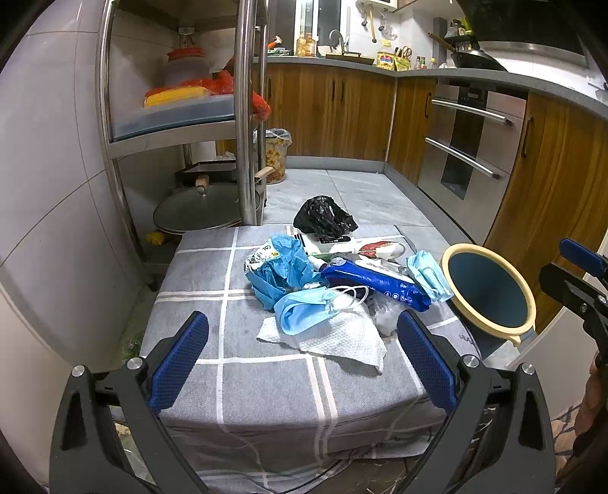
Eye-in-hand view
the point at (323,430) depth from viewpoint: 9.0 inches.
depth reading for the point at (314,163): 61.6 inches.
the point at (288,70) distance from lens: 45.3 inches.
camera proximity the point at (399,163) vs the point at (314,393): The point at (314,393).
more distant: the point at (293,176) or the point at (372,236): The point at (293,176).
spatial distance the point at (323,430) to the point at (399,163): 59.6 inches.
